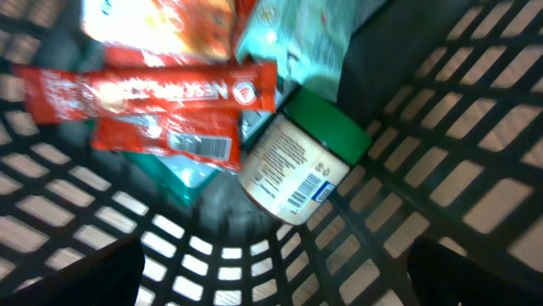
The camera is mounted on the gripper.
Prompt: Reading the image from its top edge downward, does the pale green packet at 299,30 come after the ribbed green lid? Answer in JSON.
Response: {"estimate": "no"}

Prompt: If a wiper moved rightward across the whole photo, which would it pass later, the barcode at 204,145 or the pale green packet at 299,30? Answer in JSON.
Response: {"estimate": "the pale green packet"}

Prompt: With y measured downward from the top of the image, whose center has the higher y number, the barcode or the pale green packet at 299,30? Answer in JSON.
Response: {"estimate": "the barcode"}

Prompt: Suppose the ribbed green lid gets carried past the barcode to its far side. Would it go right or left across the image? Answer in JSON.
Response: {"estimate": "left"}

